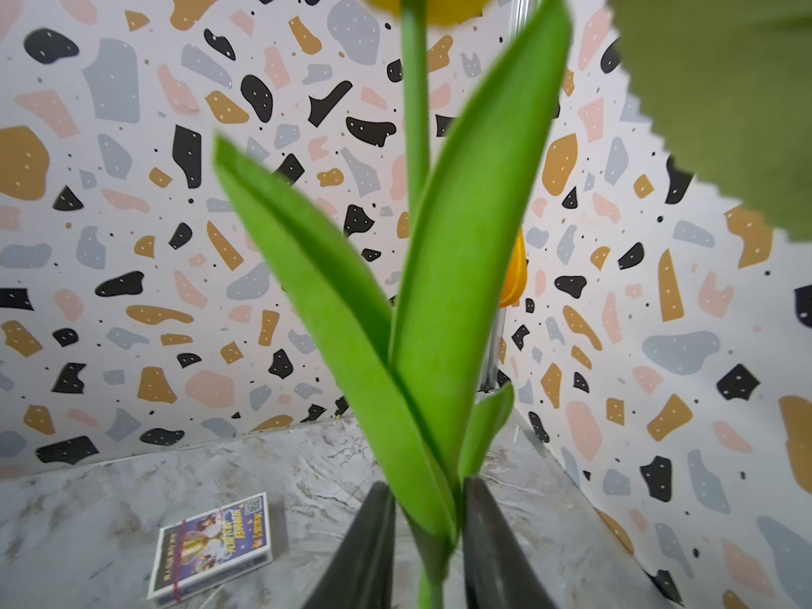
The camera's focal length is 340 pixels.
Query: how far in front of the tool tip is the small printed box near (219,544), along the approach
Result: It's 11.8 centimeters.
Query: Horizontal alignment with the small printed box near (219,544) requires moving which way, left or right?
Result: left
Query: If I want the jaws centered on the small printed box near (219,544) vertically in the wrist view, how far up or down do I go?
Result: Moving 22.8 centimeters down aligns it.
